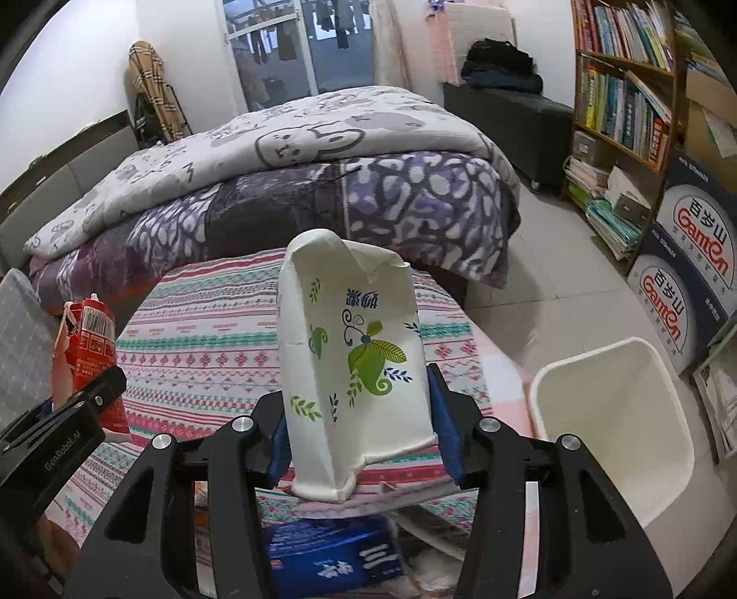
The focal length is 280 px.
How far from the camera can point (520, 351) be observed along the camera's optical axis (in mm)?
555

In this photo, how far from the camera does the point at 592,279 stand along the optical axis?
2.157 feet

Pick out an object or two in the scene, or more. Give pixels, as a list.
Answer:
- white trash bin (613, 415)
- bookshelf (627, 92)
- blue box (332, 558)

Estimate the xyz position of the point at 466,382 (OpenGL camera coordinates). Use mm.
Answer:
(96, -80, -261)

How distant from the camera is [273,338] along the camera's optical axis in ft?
1.04

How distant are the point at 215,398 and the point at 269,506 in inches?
5.52

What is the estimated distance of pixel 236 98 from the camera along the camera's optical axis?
182.5 cm

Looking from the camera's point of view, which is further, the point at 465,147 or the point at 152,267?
the point at 152,267

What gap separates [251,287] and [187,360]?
0.14 metres

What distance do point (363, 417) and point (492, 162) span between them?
52.6 centimetres

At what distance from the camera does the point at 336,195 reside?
435mm

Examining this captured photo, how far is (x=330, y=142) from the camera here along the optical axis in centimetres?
45.4

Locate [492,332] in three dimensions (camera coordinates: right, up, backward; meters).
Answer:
(0.279, -0.072, -0.601)

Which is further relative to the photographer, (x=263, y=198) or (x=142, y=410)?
(x=263, y=198)

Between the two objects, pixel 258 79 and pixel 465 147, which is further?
pixel 258 79

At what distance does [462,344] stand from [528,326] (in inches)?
16.12

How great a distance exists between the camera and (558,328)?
0.58 m

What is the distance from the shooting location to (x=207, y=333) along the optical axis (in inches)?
13.15
